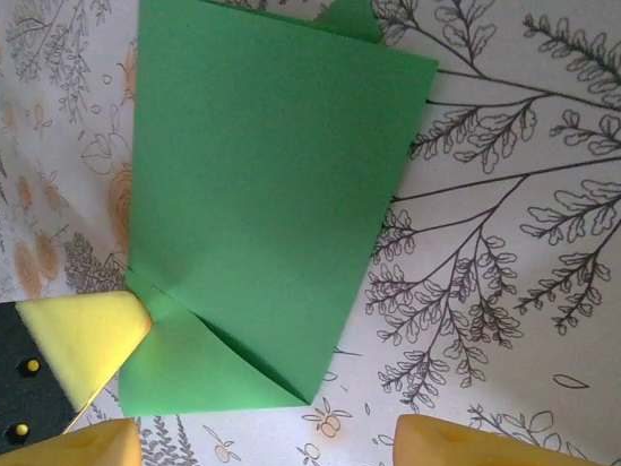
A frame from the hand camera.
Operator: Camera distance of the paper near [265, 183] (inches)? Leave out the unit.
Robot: 5
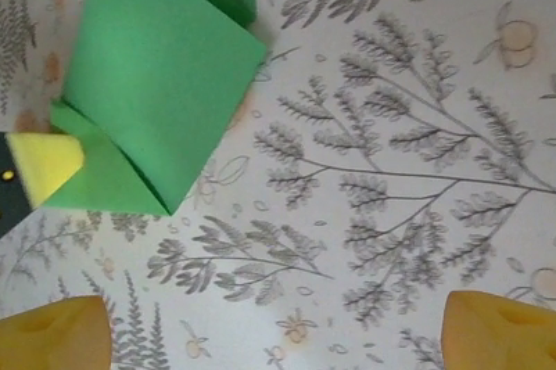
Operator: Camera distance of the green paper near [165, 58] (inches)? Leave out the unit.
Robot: 9
